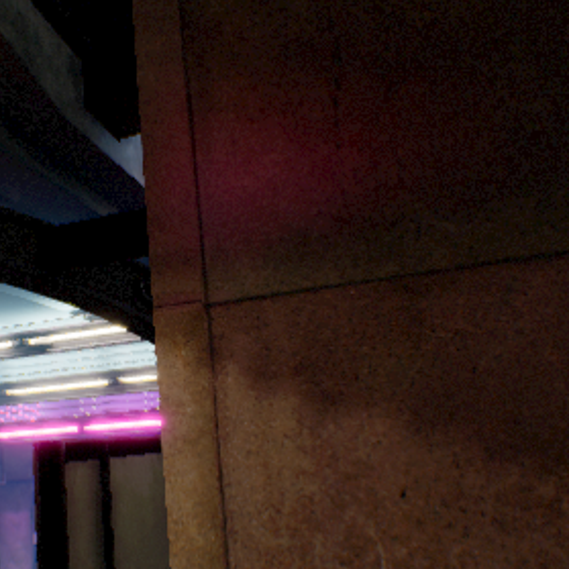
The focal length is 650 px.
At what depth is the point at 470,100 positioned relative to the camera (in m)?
2.41

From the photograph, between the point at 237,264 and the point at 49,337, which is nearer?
the point at 237,264

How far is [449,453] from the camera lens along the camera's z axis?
2.19m

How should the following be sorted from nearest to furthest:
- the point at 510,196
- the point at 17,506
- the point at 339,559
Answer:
the point at 339,559 < the point at 510,196 < the point at 17,506

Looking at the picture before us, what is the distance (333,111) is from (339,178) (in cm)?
26

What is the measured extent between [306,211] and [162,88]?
0.81 metres

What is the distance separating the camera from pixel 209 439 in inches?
91.8

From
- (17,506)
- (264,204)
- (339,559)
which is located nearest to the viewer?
(339,559)

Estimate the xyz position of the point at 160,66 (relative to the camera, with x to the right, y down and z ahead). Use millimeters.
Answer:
(-526, -884, 2679)

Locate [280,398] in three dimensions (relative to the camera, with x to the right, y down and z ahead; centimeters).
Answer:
(-3, 41, 232)

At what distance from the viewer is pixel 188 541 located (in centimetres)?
227

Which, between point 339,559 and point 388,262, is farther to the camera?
point 388,262

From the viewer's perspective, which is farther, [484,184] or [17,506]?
[17,506]

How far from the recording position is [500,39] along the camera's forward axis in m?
2.43

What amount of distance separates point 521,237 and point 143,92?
4.96 feet

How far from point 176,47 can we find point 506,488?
2016mm

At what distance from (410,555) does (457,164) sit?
1.30 metres

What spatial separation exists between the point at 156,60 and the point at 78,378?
9250 mm

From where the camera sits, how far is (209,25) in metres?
2.67

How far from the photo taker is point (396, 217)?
7.79 ft

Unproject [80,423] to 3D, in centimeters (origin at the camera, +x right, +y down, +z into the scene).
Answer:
(-465, 315, 1401)

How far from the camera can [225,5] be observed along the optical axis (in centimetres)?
267

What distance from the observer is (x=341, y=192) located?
243 centimetres
